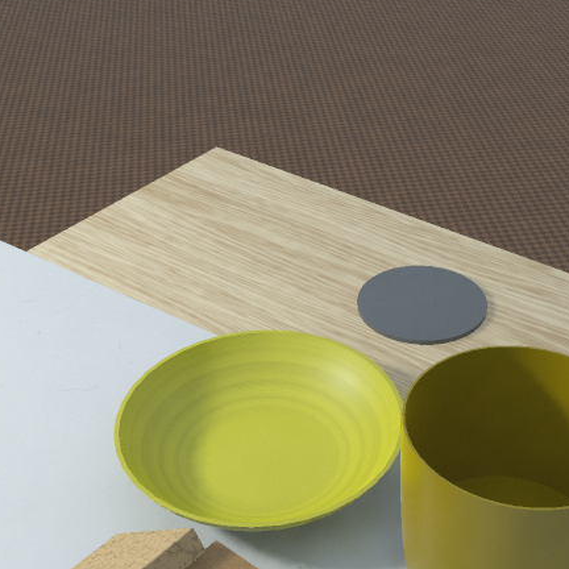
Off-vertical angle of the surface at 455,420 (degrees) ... 2 degrees
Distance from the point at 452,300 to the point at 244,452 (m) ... 0.228 m
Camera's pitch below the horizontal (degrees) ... 34 degrees
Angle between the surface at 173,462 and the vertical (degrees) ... 63 degrees
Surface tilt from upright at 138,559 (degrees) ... 53 degrees
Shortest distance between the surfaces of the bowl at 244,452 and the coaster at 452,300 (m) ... 0.076 m
